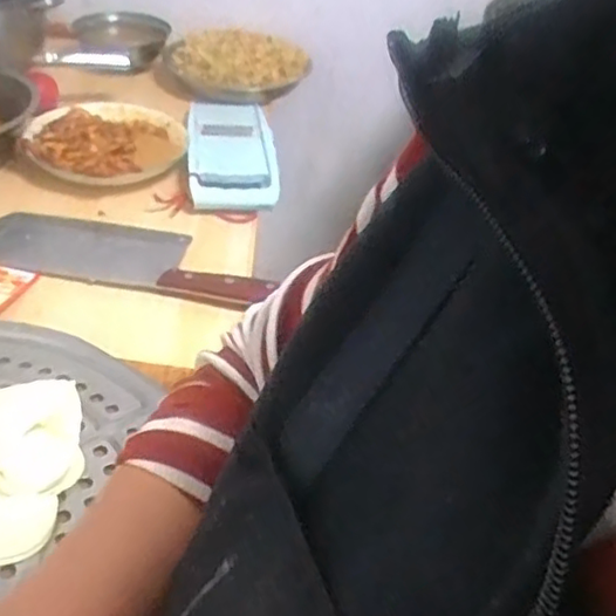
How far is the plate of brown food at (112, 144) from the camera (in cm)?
88.9
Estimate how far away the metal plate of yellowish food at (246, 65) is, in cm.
106.4
